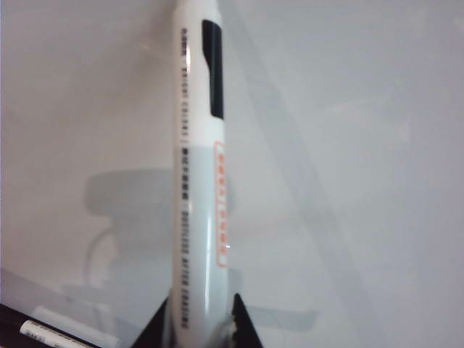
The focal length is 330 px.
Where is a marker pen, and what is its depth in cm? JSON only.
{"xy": [199, 293], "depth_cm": 9.0}
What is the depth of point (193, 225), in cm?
9.2
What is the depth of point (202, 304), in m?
0.089
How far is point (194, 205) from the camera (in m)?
0.093
